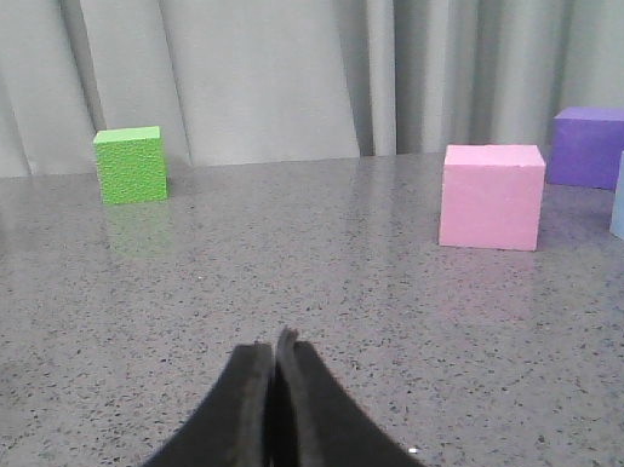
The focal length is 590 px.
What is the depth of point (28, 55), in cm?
63.6
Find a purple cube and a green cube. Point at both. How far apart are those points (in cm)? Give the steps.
Purple cube: pixel (590, 143), depth: about 51.7 cm
Green cube: pixel (130, 153), depth: about 54.7 cm
Offset across the image: about 40.6 cm
Depth offset = 54.7 - 51.7 = 3.0 cm
Straight-line distance = sqrt(offset across the image^2 + depth offset^2) = sqrt(40.6^2 + 3.0^2) = 40.7 cm
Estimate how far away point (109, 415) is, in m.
0.263
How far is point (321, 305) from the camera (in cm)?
34.9
